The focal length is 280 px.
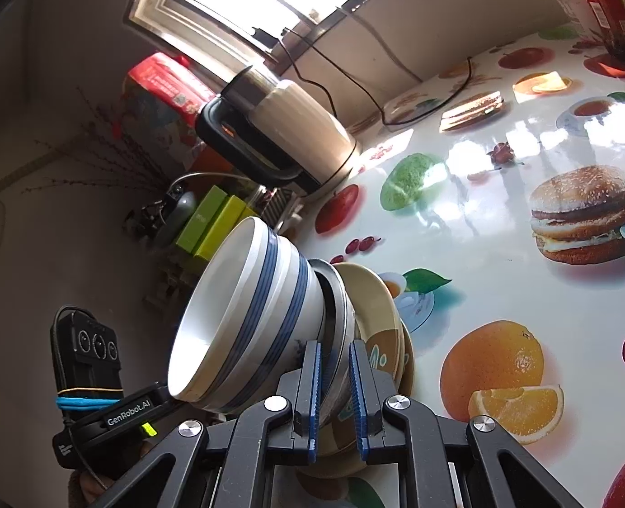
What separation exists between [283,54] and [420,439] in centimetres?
69.2

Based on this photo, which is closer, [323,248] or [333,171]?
[323,248]

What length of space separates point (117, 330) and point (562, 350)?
120.3 cm

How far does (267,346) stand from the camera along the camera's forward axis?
0.365ft

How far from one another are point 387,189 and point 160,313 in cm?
101.3

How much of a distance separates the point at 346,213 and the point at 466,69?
33.5 centimetres

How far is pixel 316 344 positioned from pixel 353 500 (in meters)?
0.125

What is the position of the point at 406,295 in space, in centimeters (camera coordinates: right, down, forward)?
(7.2, 3.1, 20.5)

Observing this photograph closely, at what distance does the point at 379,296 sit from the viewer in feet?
0.568

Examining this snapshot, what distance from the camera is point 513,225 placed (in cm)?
15.9

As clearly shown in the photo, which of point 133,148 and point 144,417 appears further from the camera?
point 133,148

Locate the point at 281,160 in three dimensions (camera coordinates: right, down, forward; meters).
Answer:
(-0.048, -0.141, 0.401)

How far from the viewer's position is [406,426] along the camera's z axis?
0.064m

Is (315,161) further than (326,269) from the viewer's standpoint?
Yes

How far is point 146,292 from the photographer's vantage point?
3.150ft

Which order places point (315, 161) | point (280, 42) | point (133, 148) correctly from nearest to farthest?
point (315, 161) → point (280, 42) → point (133, 148)

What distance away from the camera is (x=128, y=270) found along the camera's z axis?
935 mm

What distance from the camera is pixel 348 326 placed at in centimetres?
13.7

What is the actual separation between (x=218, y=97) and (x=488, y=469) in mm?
449

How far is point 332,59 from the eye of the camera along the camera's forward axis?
0.495m

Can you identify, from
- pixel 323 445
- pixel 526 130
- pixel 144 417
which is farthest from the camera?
pixel 526 130

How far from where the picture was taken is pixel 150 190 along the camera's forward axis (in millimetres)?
838

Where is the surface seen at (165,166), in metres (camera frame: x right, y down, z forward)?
(-0.494, -0.299, 0.810)
